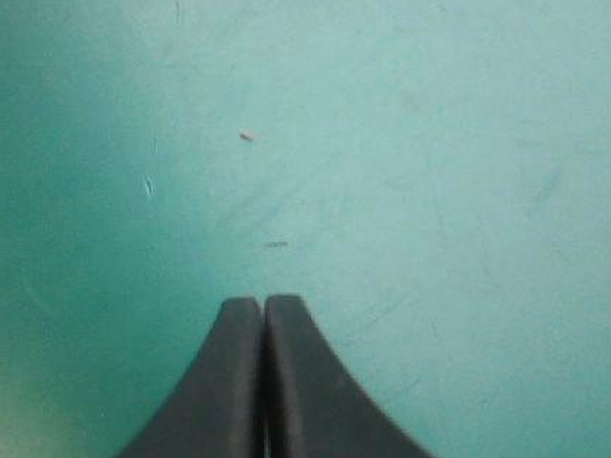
**How far off is the teal-green cover at (x=421, y=69) from whoever took this picture?**
264 millimetres

**How much distance separates the camera from the surface at (x=405, y=199)?**
257 millimetres

**Report the depth value at the surface at (x=585, y=234).**
258 millimetres

**Camera distance of the surface at (x=281, y=66)?**
262 millimetres

